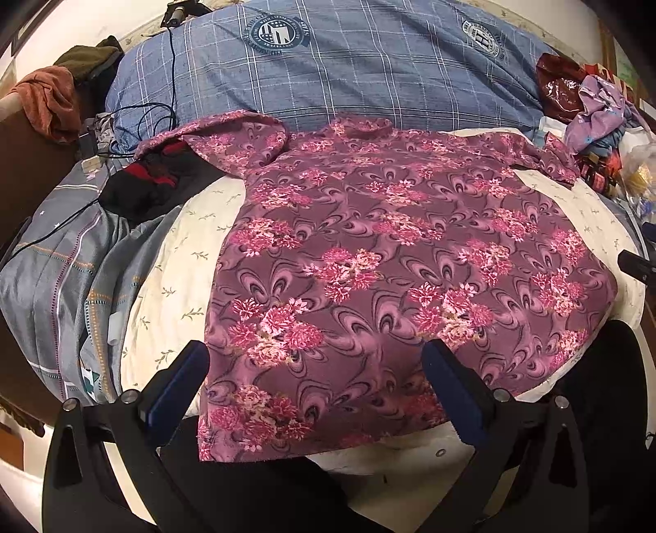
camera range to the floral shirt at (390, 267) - 18.6 cm
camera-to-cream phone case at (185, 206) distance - cream phone case not visible
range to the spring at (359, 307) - not found
